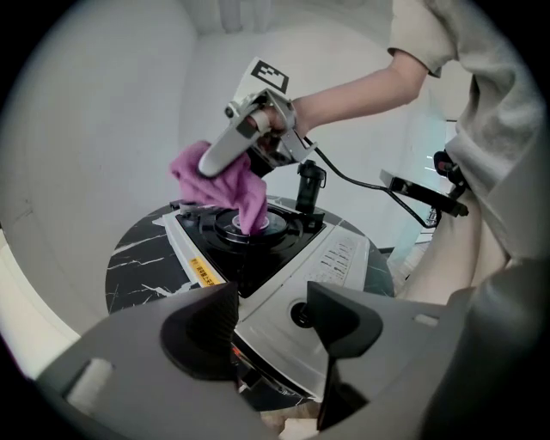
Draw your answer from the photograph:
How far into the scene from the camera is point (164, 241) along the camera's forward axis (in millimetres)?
254

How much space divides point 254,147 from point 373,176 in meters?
1.309

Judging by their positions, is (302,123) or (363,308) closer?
(363,308)

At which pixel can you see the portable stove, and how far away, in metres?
[258, 262], 0.141 metres

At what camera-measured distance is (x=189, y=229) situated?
180 mm

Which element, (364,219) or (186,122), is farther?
(364,219)

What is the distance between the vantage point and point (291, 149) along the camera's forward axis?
173mm

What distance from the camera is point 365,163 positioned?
3.146 ft

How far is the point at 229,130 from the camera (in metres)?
0.116

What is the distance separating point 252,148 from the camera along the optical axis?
182mm

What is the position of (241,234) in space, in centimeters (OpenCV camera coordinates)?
(-4.9, 1.9, 17.9)

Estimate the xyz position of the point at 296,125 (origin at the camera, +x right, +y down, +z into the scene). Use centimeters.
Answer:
(3.3, -14.4, 17.0)

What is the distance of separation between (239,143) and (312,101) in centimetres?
14.7

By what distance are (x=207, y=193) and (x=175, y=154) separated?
0.987m

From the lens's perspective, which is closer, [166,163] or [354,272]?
[354,272]

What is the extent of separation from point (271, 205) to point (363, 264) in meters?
0.229

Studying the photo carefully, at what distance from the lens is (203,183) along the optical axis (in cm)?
12.4

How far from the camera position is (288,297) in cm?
10.3
